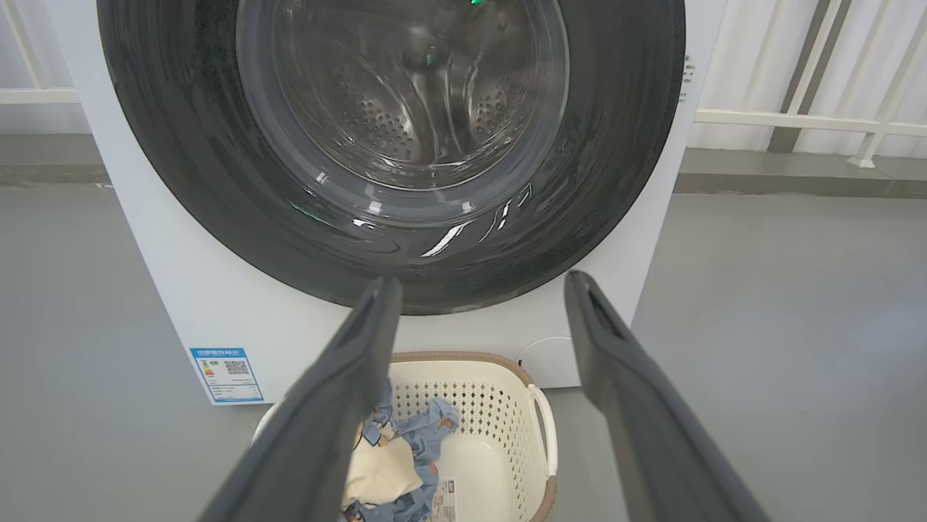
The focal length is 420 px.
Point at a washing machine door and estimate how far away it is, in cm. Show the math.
Position in the image: (171, 127)
Opposite edges: (124, 113), (673, 113)
Apparent size = 673 - 124 = 549 px
True size ≈ 45.7 cm
Distance from the camera = focal length × true size / apparent size = 420 × 45.7 / 549 = 35.0 cm
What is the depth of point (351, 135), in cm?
43.5
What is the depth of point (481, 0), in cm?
36.9
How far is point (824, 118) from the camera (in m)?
1.289
